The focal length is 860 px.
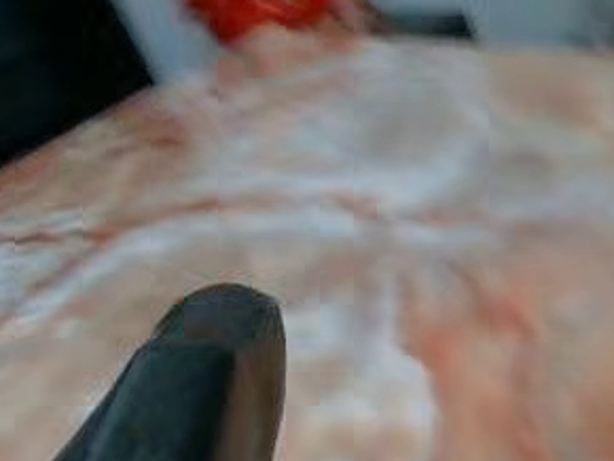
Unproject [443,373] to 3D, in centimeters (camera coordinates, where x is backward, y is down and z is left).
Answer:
(-31.9, 5.5, -5.2)

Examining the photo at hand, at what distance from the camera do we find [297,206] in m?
0.51

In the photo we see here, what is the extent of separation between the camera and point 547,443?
268 mm

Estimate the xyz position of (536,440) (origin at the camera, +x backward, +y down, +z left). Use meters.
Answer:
(-0.271, 0.069, -0.075)

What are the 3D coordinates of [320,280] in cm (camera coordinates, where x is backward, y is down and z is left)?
(-41.8, 2.5, -0.7)

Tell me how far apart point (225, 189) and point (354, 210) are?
0.14 metres

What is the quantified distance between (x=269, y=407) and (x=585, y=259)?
283 millimetres

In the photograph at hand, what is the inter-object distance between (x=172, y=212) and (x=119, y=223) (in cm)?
4.8

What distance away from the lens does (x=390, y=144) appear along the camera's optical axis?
0.53 meters

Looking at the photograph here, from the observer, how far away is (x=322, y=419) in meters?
0.32

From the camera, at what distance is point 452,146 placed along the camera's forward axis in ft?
1.63

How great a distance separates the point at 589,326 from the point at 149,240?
0.32 metres

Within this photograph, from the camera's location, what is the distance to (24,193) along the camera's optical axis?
2.543 feet

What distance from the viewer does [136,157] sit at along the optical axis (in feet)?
2.42

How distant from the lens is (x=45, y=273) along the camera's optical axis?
0.57m

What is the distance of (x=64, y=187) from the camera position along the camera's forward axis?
744mm

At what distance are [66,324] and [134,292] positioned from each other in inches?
1.64
